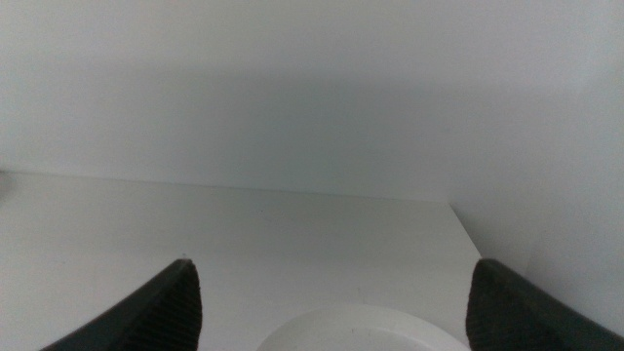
The along-axis distance from the fingertips to the white bowl near (x=347, y=327) works out to 218 mm.
With respect to the gripper tips, the lateral displacement of the white bowl near (x=347, y=327) is 23 mm right.
